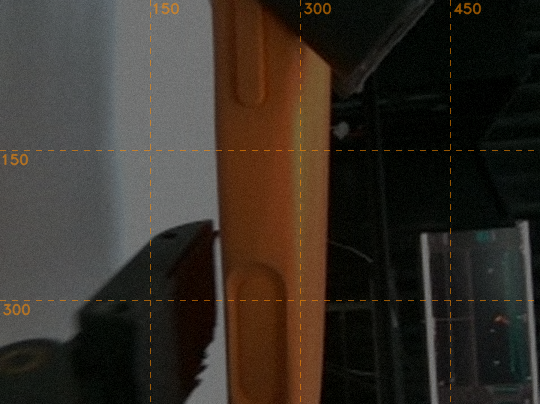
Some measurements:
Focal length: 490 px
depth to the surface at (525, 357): 115cm.
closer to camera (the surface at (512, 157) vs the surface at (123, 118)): The surface at (123, 118).
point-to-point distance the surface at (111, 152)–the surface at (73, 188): 3cm.
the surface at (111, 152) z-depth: 22cm.
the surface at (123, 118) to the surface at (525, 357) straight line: 124cm.
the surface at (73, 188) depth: 19cm.
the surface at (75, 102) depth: 19cm.
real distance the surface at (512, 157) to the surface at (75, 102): 189cm.
